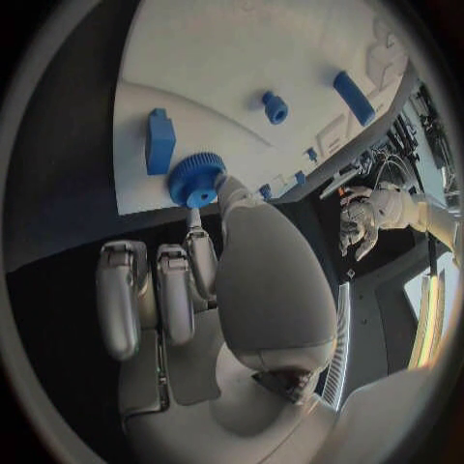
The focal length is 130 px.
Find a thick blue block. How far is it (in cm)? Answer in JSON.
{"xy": [159, 130], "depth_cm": 5.1}
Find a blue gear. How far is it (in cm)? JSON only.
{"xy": [190, 184], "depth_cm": 11.2}
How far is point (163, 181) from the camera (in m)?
0.110
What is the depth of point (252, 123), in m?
0.083
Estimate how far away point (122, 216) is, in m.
0.119
